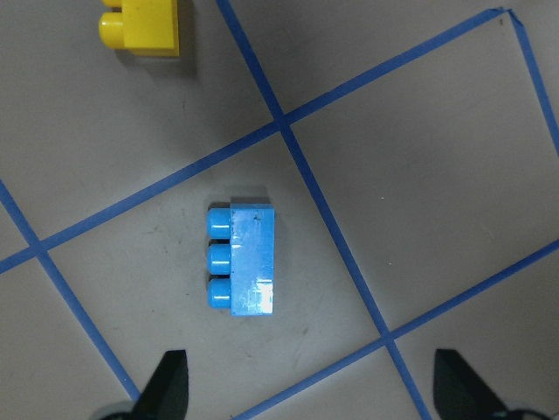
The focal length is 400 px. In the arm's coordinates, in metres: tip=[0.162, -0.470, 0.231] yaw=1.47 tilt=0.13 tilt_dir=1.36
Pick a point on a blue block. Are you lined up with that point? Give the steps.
Blue block: pixel (245, 258)
Where the gripper would land: (270, 251)
Gap right in the picture ≈ -0.022 m
Gap up in the picture ≈ -0.005 m
Picture right, in the arm's axes = (cos(yaw), sin(yaw)) = (cos(1.47), sin(1.47)) = (0.101, 0.995)
Picture up, in the arm's axes = (-sin(yaw), cos(yaw)) = (-0.995, 0.101)
Move = gap right × picture right + gap up × picture up = -0.022 × (0.101, 0.995) + (-0.005) × (-0.995, 0.101) = (0.003, -0.022) m
Goal = tip + move = (0.162, -0.470) + (0.003, -0.022) = (0.165, -0.492) m
Distance to move = √(0.003² + (-0.022)²) = 0.022 m
Lined up (within 0.02 m)? 0.022 ≥ 0.02, so no
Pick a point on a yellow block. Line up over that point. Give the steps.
Yellow block: pixel (144, 30)
Where the gripper would land: (270, 251)
Gap right in the picture ≈ -0.092 m
Gap up in the picture ≈ 0.177 m
Picture right, in the arm's axes = (cos(yaw), sin(yaw)) = (cos(1.47), sin(1.47)) = (0.101, 0.995)
Picture up, in the arm's axes = (-sin(yaw), cos(yaw)) = (-0.995, 0.101)
Move = gap right × picture right + gap up × picture up = -0.092 × (0.101, 0.995) + 0.177 × (-0.995, 0.101) = (-0.185, -0.074) m
Goal = tip + move = (0.162, -0.470) + (-0.185, -0.074) = (-0.023, -0.544) m
Distance to move = √((-0.185)² + (-0.074)²) = 0.199 m
Already lined up (within 0.02 m)? 0.199 ≥ 0.02, so no
